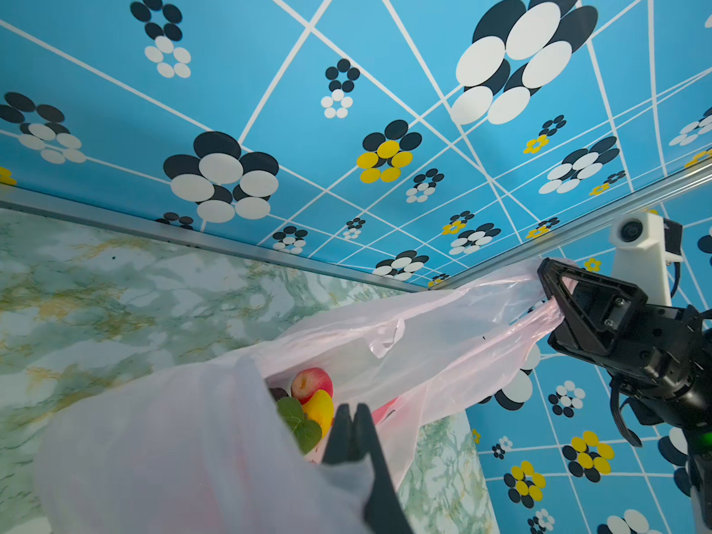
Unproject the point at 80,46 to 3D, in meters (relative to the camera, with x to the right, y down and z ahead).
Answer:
(-0.243, -0.181, 0.247)

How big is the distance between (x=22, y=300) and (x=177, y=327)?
151 mm

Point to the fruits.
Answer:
(315,403)

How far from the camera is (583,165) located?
0.553 metres

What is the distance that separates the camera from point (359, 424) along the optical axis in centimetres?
8.0

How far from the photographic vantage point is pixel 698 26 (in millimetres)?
347

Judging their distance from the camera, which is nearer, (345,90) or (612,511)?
(345,90)

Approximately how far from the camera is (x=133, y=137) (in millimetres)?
334

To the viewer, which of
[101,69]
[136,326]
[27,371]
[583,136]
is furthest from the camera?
[583,136]

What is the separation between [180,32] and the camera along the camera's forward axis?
0.253m

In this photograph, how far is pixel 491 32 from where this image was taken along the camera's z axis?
307mm

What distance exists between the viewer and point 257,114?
0.338m

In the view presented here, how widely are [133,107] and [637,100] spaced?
0.668 meters

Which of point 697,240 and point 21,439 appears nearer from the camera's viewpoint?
point 21,439

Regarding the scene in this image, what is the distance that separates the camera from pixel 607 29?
0.328 metres

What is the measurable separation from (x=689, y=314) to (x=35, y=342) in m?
0.595

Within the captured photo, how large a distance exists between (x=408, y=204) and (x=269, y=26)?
1.190 ft

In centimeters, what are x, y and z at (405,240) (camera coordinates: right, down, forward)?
(11.3, -5.9, 68.2)
